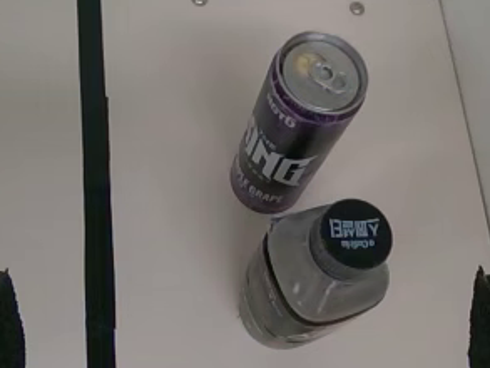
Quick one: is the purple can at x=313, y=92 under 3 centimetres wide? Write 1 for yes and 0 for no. 0
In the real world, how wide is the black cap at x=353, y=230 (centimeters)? 3.9 centimetres.
